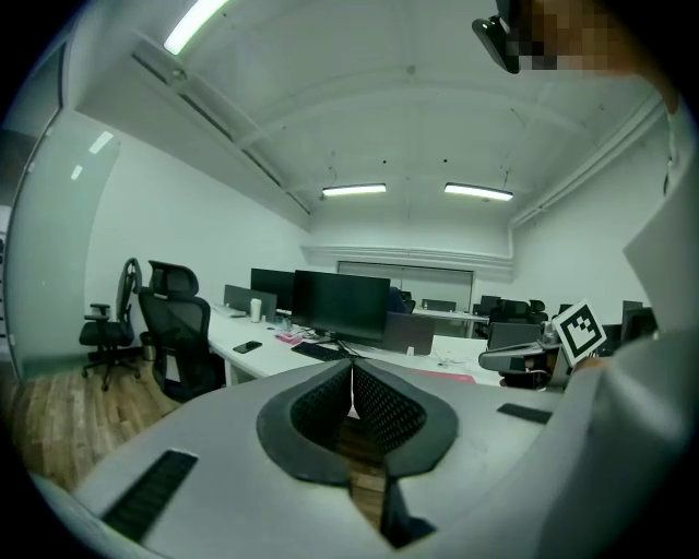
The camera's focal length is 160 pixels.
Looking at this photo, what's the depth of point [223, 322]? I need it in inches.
41.9 inches
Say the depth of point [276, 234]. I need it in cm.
339.6 centimeters
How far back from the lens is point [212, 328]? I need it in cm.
91.3 centimeters
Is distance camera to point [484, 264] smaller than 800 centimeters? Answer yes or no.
Yes
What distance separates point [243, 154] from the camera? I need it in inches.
90.0 inches
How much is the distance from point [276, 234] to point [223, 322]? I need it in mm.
2750 millimeters
